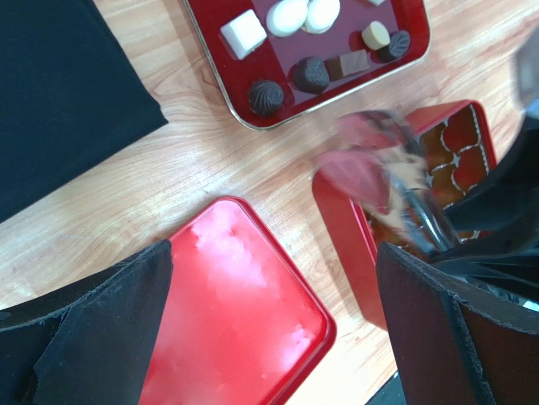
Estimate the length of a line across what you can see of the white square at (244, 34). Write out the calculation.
Real span ~ 2.9 cm
Edges: (229, 44), (261, 24)
Apparent span = sqrt((261 - 229)**2 + (44 - 24)**2) = 38 px
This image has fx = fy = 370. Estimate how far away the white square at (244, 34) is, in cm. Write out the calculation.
Depth = focal length * real span / apparent span = 370 * 2.9 / 38 = 28.2 cm
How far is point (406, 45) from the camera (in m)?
0.358
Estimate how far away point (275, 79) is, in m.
0.311
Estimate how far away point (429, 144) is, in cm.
35.5
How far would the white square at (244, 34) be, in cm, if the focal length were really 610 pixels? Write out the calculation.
Depth = focal length * real span / apparent span = 610 * 2.9 / 38 = 46.6 cm
